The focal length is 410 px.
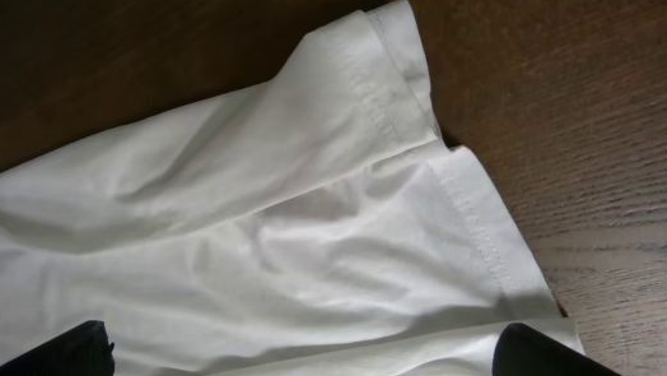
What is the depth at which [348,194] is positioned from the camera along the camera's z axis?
20.5cm

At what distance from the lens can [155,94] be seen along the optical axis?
0.214m

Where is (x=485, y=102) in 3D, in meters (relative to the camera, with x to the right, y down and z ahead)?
(0.067, -0.038, 0.188)

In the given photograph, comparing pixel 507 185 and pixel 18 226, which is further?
pixel 18 226

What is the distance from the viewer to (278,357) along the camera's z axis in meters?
0.229

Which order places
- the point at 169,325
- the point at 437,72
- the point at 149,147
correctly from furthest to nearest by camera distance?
the point at 169,325 → the point at 149,147 → the point at 437,72

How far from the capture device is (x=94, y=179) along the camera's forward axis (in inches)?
8.95

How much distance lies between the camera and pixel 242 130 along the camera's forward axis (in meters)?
0.196

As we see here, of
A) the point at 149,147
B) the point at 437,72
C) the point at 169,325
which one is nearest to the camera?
the point at 437,72

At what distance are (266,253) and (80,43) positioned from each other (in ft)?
0.502

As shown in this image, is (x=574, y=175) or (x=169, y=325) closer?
(x=574, y=175)

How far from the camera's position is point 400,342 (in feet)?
0.713

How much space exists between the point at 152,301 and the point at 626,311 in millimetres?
246

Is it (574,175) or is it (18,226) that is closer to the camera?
(574,175)

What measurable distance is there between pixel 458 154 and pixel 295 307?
0.114m

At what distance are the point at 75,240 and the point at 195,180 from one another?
0.098 meters

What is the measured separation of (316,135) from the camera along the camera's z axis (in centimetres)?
18.1

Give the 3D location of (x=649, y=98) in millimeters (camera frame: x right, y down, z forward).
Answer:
(129, -36, 178)

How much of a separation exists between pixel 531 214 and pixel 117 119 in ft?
0.717

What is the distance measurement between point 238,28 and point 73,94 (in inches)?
4.22

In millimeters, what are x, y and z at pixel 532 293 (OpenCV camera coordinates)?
(94, 50, 202)

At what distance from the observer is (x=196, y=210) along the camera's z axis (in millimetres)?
217

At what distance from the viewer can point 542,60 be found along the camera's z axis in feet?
0.594
